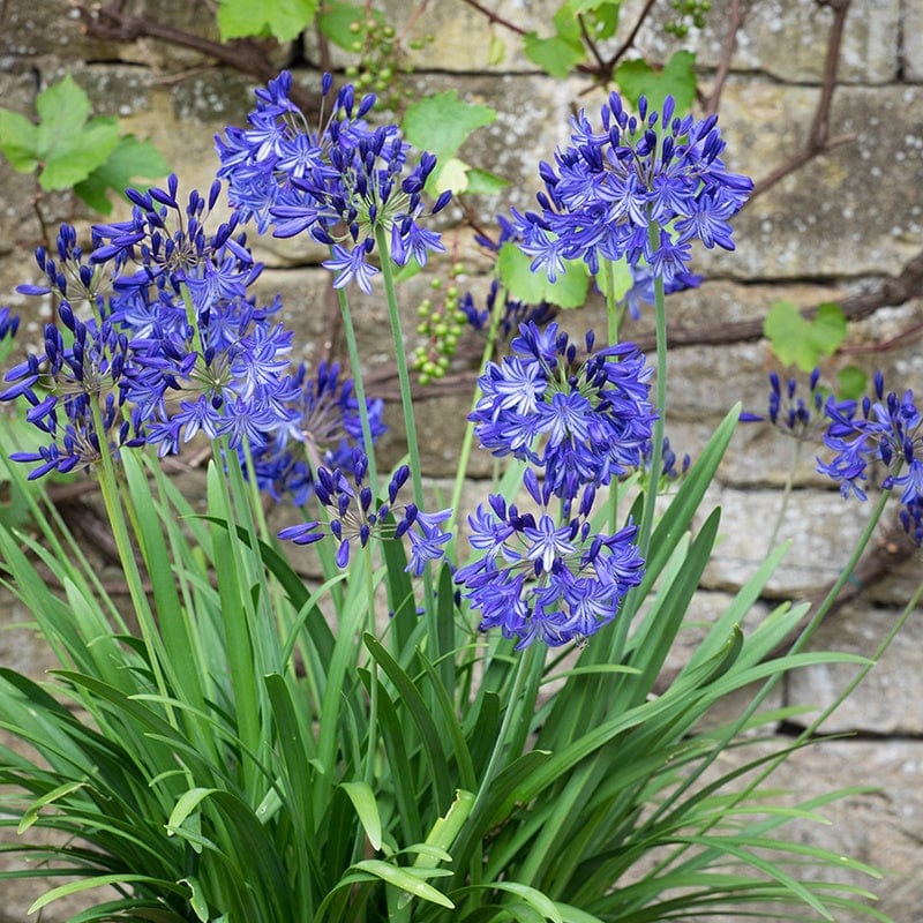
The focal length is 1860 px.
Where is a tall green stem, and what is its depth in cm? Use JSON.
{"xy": [406, 407], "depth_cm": 145.3}
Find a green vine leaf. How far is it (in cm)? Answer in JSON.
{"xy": [445, 135], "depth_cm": 179.3}
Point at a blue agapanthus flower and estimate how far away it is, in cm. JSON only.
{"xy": [633, 193], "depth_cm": 138.0}
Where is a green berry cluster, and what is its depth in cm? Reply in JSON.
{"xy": [439, 328], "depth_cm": 193.0}
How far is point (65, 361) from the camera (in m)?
1.405
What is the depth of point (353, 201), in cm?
140.5
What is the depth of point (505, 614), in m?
1.364
